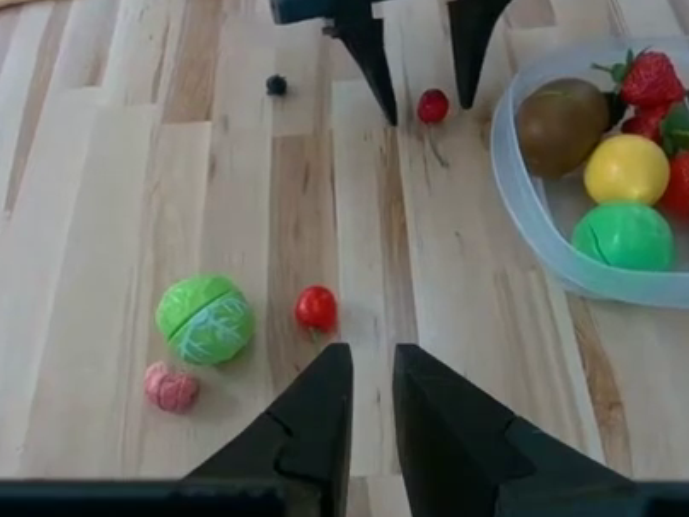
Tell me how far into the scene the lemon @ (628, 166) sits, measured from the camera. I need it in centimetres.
31.5 centimetres
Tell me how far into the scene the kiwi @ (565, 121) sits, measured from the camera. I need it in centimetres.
31.9 centimetres
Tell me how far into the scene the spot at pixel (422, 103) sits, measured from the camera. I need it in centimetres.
37.4 centimetres
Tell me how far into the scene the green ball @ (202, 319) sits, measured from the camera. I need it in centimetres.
27.6 centimetres
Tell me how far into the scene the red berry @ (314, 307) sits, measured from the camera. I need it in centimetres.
30.0 centimetres
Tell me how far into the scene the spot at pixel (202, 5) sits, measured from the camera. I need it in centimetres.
45.3 centimetres
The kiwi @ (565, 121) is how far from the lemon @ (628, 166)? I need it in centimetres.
4.3 centimetres
